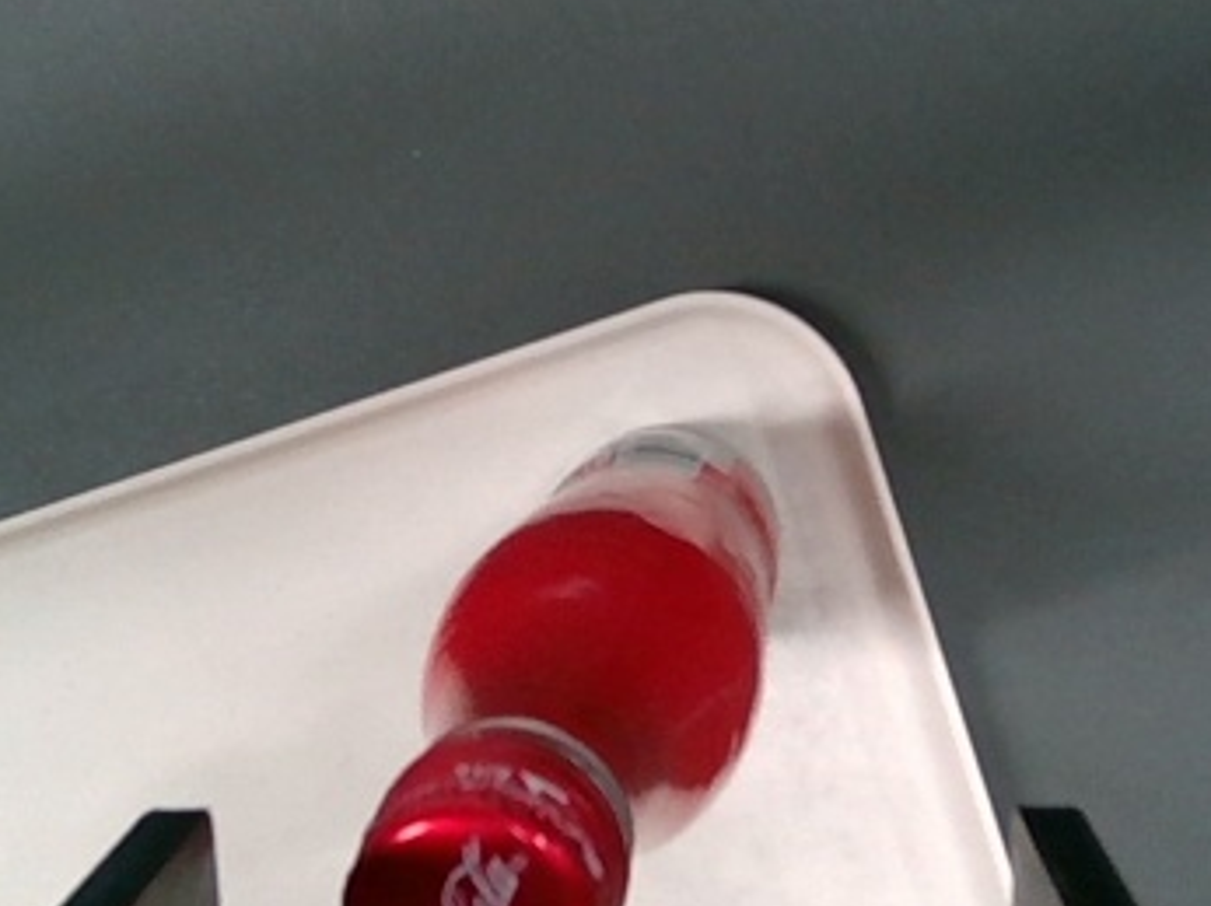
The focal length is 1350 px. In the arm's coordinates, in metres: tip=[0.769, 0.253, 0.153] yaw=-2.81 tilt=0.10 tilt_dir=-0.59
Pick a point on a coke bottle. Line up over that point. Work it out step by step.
Coke bottle: pixel (593, 659)
Spot straight below the gripper: (599, 835)
Error right in the picture ≈ -0.004 m
Error up in the picture ≈ 0.013 m
Picture right, in the arm's axes = (cos(yaw), sin(yaw)) = (cos(-2.81), sin(-2.81)) = (-0.946, -0.326)
Picture up, in the arm's axes = (-sin(yaw), cos(yaw)) = (0.326, -0.946)
Move = error right × picture right + error up × picture up = -0.004 × (-0.946, -0.326) + 0.013 × (0.326, -0.946) = (0.008, -0.011) m
Target = tip + move = (0.769, 0.253) + (0.008, -0.011) = (0.777, 0.242) m
Length of the move = √(0.008² + (-0.011)²) = 0.014 m
Lined up before the move (within 0.02 m)? 0.014 < 0.02, so yes
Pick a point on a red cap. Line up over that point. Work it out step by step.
Red cap: pixel (484, 886)
Spot straight below the gripper: (599, 835)
Error right in the picture ≈ -0.009 m
Error up in the picture ≈ 0.000 m
Picture right, in the arm's axes = (cos(yaw), sin(yaw)) = (cos(-2.81), sin(-2.81)) = (-0.946, -0.326)
Picture up, in the arm's axes = (-sin(yaw), cos(yaw)) = (0.326, -0.946)
Move = error right × picture right + error up × picture up = -0.009 × (-0.946, -0.326) + 0.000 × (0.326, -0.946) = (0.009, 0.003) m
Target = tip + move = (0.769, 0.253) + (0.009, 0.003) = (0.778, 0.256) m
Length of the move = √(0.009² + 0.003²) = 0.009 m
Lined up before the move (within 0.02 m)? 0.009 < 0.02, so yes
